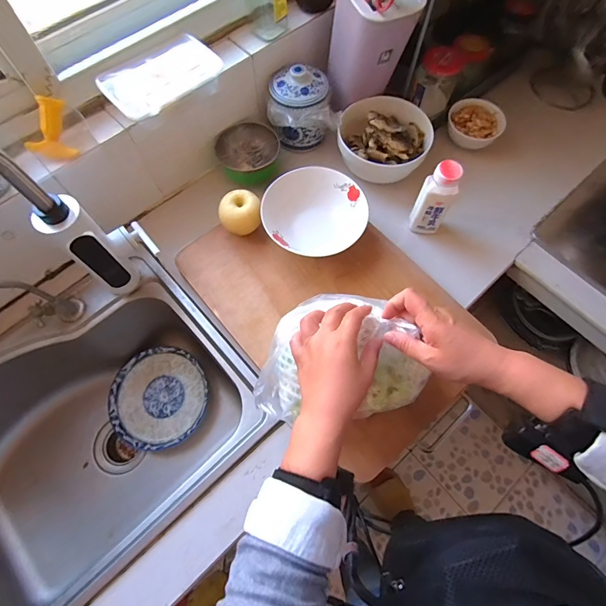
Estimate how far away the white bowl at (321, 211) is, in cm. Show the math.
Edge pixels: (260, 211), (369, 211)
True span: about 18.8 cm
Span in the image = 369 - 260 = 109 px
Focal length: about 360 px
Distance = focal length * true span / span in the image = 360 * 18.8 / 109 = 62.1 cm
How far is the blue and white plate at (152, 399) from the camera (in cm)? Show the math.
Edge pixels: (158, 346), (158, 451)
True span: about 21.3 cm
Span in the image = 451 - 346 = 105 px
Distance = focal length * true span / span in the image = 360 * 21.3 / 105 = 73.0 cm
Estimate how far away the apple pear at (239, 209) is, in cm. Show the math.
Edge pixels: (239, 188), (239, 236)
True span: about 8.2 cm
Span in the image = 236 - 188 = 48 px
Distance = focal length * true span / span in the image = 360 * 8.2 / 48 = 61.5 cm
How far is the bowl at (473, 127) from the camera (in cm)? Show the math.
Edge pixels: (447, 124), (506, 124)
True span: about 12.1 cm
Span in the image = 506 - 447 = 59 px
Distance = focal length * true span / span in the image = 360 * 12.1 / 59 = 73.8 cm
